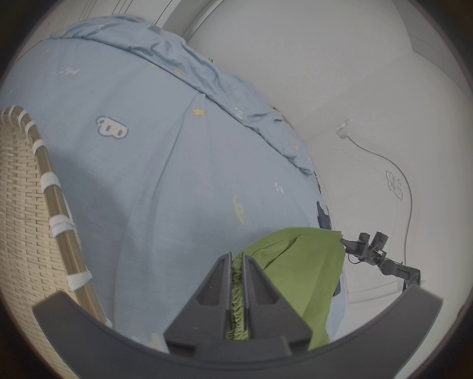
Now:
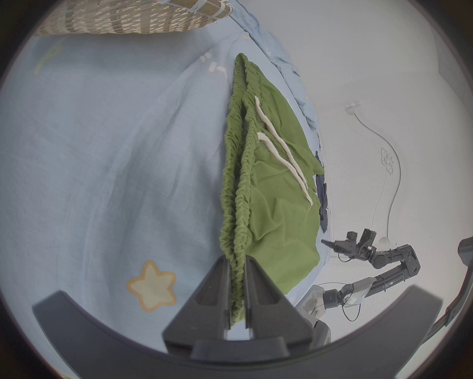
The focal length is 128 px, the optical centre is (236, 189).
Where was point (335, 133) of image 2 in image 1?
[332, 164]
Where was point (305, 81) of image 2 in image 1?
[287, 111]
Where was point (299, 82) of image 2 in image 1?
[284, 131]
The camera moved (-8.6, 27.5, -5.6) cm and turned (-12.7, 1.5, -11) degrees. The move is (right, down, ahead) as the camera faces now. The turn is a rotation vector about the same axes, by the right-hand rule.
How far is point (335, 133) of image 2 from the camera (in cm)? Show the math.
In image 1: (332, 164)
Lens distortion: too large to triangulate
Estimated depth ~ 95.1 cm
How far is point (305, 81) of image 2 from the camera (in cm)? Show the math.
In image 1: (287, 111)
Lens distortion: too large to triangulate
Estimated depth ~ 116.4 cm
